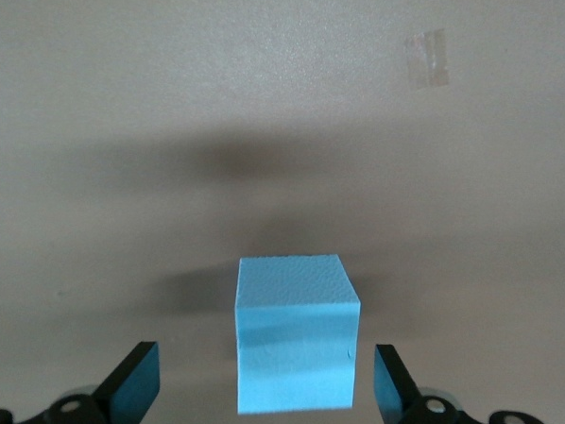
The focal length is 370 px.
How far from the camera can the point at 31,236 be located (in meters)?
0.21

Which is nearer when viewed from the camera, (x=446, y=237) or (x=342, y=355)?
(x=342, y=355)

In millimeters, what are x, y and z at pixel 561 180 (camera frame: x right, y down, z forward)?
(173, -19, 221)

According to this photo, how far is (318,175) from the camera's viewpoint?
0.21 meters

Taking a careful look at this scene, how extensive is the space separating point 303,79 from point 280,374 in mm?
155

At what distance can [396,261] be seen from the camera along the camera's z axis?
9.07 inches

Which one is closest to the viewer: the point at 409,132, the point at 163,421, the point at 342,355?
the point at 342,355

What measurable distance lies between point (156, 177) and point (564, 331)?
295mm

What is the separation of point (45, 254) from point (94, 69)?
110 millimetres

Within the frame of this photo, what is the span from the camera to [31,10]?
0.594 ft

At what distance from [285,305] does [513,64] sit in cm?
18.2

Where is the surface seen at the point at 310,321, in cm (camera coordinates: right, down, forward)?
(1.4, 5.4, 17.9)

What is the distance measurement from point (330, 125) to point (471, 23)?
3.64 inches

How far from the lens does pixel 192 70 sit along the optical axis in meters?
0.19

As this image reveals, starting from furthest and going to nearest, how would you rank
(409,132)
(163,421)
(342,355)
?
1. (163,421)
2. (409,132)
3. (342,355)

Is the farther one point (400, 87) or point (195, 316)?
point (195, 316)

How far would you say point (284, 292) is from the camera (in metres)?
0.19

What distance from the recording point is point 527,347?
0.26 m

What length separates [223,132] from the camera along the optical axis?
0.20 meters

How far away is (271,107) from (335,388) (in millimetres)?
153

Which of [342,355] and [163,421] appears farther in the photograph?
[163,421]

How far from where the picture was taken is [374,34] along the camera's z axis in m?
0.19

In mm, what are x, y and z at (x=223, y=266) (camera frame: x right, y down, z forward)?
(-36, 34, 225)
